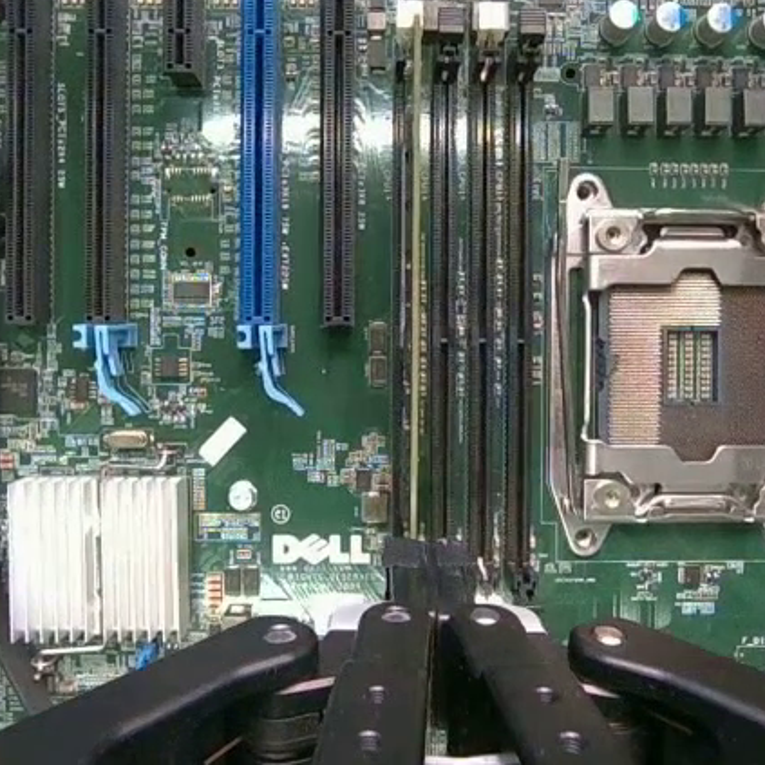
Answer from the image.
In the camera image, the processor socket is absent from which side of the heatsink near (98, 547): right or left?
left
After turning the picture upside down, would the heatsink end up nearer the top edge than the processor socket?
yes
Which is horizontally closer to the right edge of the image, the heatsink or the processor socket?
the processor socket
